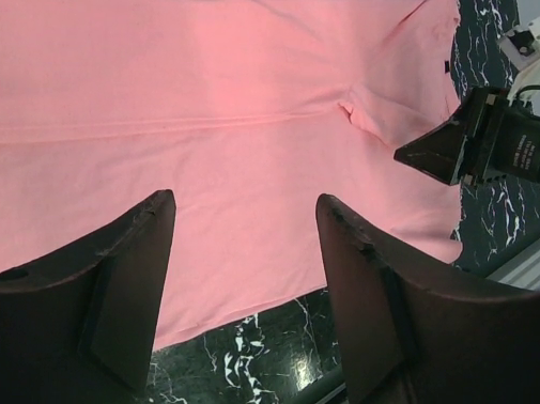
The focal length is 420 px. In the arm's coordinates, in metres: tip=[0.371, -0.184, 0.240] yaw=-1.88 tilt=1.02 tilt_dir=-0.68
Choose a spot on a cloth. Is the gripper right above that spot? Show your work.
Cloth: at (64, 102)
Spot straight below the gripper: (107, 186)
Error right in the image: about -0.036 m
Error up in the image: about 0.065 m
Image right, in the arm's axes = (cos(yaw), sin(yaw)) = (cos(-1.88), sin(-1.88)) = (-0.304, -0.953)
Image up, in the arm's axes = (-sin(yaw), cos(yaw)) = (0.953, -0.304)
Move = error right * image right + error up * image up = -0.036 * (-0.304, -0.953) + 0.065 * (0.953, -0.304) = (0.073, 0.015) m
Goal = tip + move = (0.371, -0.184) + (0.073, 0.015) = (0.444, -0.169) m
Distance to move = sqrt(0.073^2 + 0.015^2) = 0.075 m
Lined up (within 0.02 m)? 0.075 >= 0.02, so no
